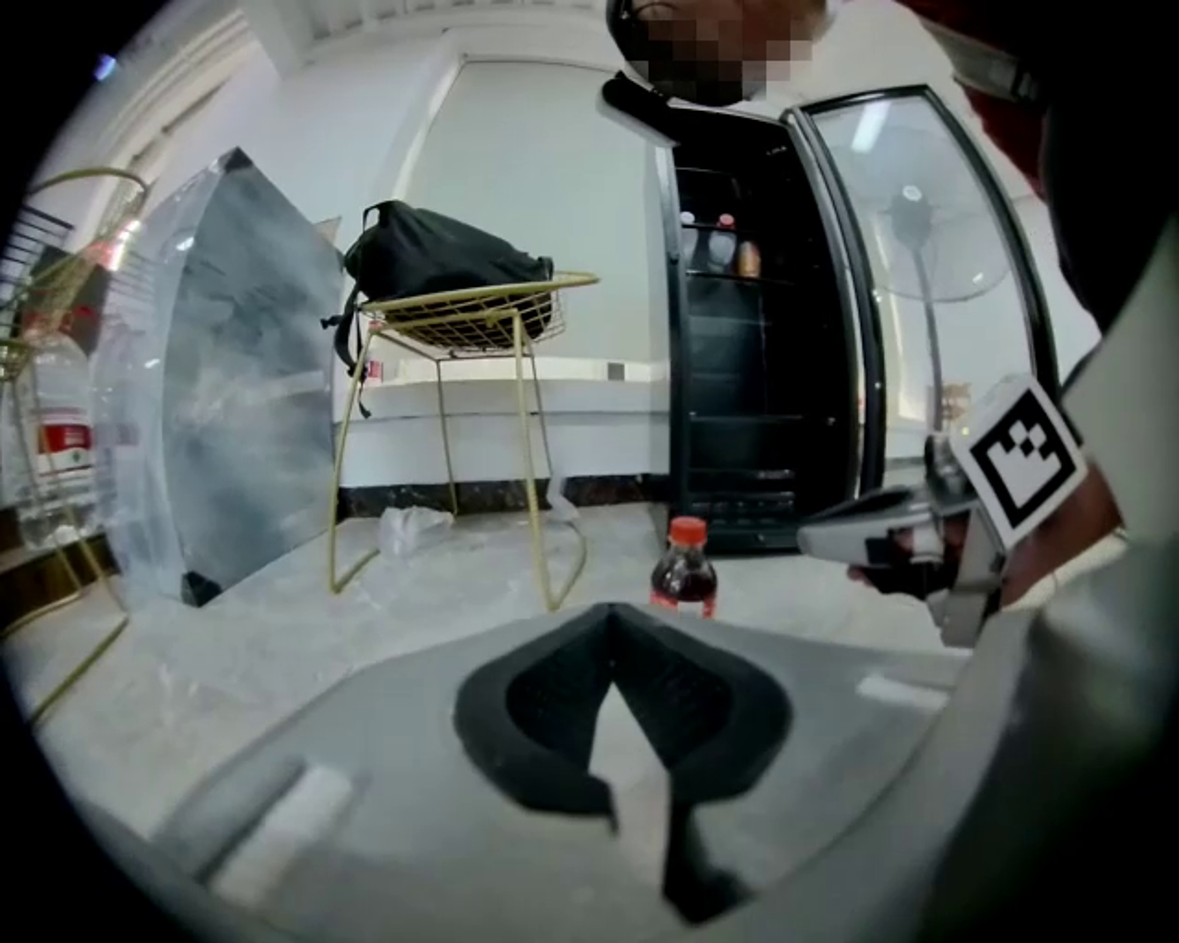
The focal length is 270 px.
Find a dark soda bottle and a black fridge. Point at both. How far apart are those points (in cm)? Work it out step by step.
Dark soda bottle: pixel (682, 577), depth ≈ 21.2 cm
Black fridge: pixel (820, 325), depth ≈ 46.0 cm
Difference across the image ≈ 56.3 cm
Depth difference = 46.0 - 21.2 = 24.8 cm
Distance = sqrt(difference across the image^2 + depth difference^2) = sqrt(56.3^2 + 24.8^2) = 61.5 cm
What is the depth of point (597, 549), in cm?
54.5
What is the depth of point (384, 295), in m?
0.330
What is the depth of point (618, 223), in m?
0.957
